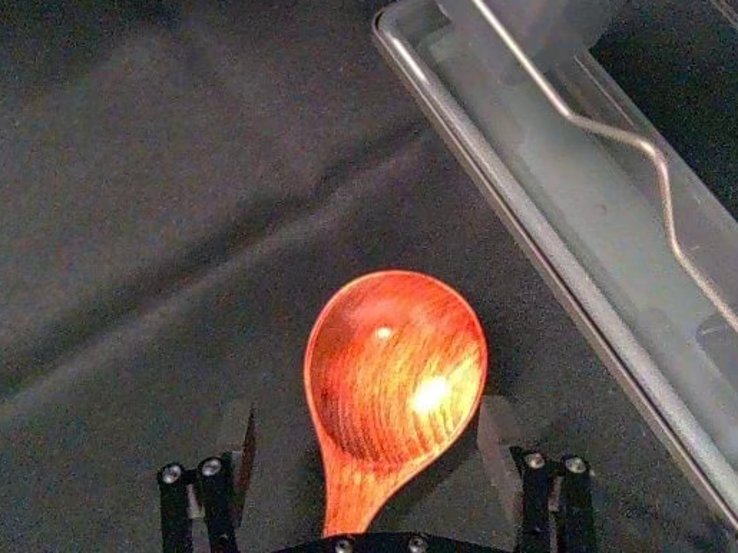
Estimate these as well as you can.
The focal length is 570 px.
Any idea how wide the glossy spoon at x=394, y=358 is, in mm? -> That'd be about 58 mm.
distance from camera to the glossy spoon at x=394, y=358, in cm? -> Depth: 19.8 cm.
